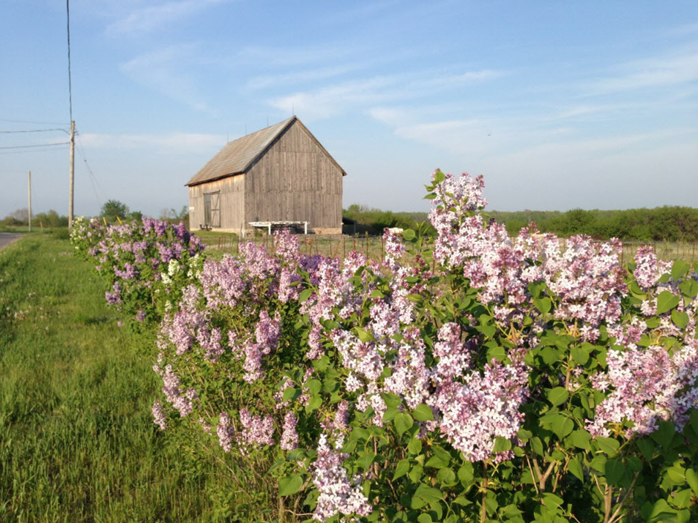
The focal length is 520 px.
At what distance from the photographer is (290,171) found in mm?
30297

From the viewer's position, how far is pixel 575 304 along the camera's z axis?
7.00 ft

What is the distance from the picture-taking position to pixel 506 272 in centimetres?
209

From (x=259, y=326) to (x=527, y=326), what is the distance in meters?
1.64

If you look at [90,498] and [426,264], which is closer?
[426,264]

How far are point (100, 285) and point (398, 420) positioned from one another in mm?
13230

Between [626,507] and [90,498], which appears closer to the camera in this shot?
[626,507]

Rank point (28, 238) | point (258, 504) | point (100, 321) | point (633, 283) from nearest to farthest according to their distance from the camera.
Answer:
point (633, 283) < point (258, 504) < point (100, 321) < point (28, 238)

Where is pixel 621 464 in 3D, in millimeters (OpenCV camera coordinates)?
(914, 682, 1747)

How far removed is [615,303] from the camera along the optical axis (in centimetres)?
215

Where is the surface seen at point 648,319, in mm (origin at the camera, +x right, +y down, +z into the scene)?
(1374, 266, 2391)

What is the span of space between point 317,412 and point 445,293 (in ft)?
5.53

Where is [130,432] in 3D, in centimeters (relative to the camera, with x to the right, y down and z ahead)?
(-199, 156, 475)

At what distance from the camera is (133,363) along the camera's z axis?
677 cm

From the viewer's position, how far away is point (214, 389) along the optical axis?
3.83 m

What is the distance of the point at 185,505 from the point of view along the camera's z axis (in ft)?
12.4

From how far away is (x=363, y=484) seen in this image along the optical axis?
1981 millimetres

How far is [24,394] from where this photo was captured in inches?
223

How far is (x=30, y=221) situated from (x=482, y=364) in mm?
68909

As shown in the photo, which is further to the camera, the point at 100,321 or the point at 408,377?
the point at 100,321

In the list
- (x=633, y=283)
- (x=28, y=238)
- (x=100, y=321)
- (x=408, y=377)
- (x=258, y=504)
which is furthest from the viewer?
(x=28, y=238)

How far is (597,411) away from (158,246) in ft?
20.9

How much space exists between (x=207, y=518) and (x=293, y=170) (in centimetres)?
2775
